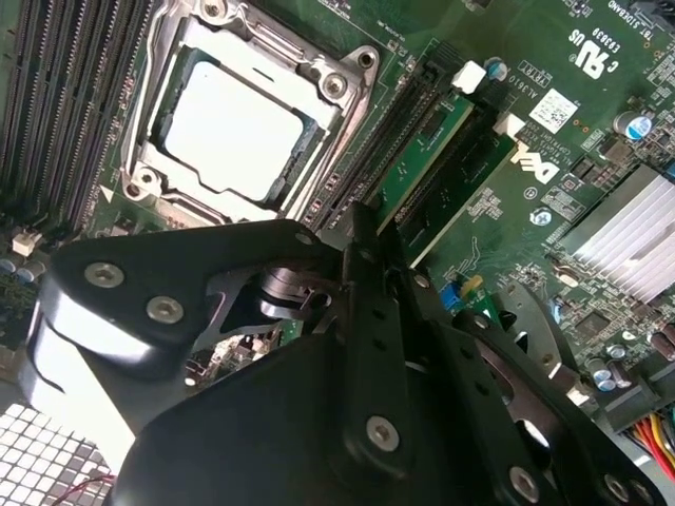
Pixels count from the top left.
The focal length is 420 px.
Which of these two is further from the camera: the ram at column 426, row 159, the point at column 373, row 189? The point at column 373, row 189, it's more distant.
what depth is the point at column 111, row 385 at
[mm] It's about 67 millimeters away.
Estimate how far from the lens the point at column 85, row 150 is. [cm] Estimated at 16.9 centimeters.
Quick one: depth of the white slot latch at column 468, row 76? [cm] Looks like 13.0 centimeters.
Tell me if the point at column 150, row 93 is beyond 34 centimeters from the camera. no
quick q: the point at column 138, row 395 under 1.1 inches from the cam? no
